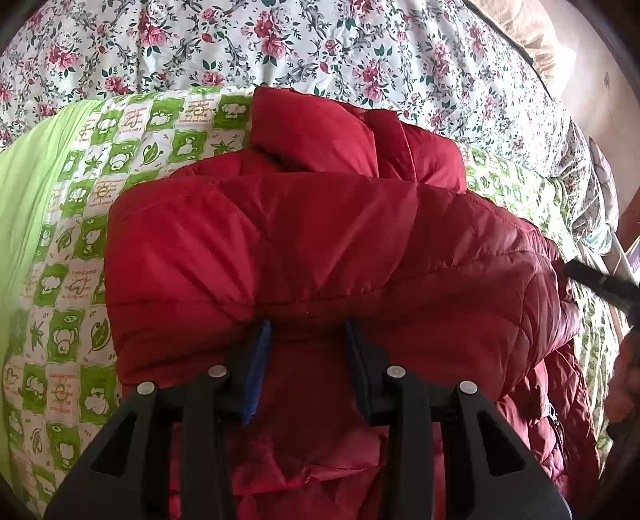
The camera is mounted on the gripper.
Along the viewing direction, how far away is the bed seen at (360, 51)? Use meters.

0.214 meters

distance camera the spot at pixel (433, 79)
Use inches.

9.7 inches

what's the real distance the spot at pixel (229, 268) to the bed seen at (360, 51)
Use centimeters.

29.5 centimeters

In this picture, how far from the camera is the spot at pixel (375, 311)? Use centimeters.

11.5 centimeters

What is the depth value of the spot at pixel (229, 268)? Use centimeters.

10.9 centimeters

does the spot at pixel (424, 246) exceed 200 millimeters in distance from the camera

no

